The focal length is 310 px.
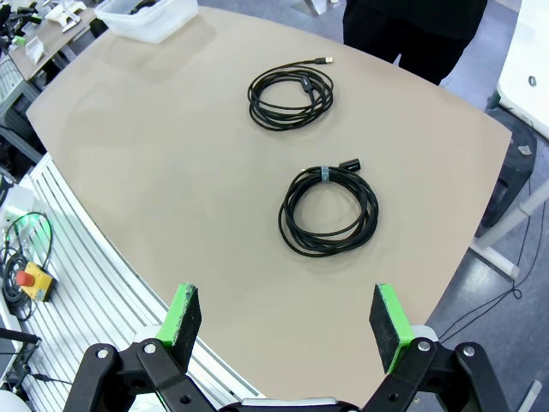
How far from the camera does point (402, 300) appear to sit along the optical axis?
37.9 centimetres

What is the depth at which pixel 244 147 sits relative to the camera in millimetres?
517

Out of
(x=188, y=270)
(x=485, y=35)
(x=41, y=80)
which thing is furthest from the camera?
(x=485, y=35)

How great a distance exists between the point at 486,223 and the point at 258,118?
1.296 m

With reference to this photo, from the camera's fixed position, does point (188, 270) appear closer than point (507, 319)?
Yes

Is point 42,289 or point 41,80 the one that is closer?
point 42,289

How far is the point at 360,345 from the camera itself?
0.367 m

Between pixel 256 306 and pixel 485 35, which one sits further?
pixel 485 35

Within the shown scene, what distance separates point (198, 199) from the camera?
1.617 ft

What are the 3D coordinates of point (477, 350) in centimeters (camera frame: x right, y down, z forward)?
(6.8, 4.6, 8.2)

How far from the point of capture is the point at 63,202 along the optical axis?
2.449 feet

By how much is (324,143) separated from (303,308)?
26.1 centimetres

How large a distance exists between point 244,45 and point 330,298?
571mm

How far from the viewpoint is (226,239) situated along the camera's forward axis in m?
0.458

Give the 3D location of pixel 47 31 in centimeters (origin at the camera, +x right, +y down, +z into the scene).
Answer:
(-155.1, -123.4, 141.5)

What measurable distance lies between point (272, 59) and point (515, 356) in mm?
1480

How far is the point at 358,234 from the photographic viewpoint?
1.346 ft

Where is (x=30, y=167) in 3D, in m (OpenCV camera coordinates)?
(-1.945, -0.360, 1.886)

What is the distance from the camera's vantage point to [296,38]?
616 mm

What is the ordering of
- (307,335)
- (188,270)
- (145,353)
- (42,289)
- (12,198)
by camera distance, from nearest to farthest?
(145,353), (307,335), (188,270), (42,289), (12,198)

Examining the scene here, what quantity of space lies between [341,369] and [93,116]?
745mm

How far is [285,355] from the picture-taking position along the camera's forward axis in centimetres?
37.8

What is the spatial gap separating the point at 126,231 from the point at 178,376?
1.563ft
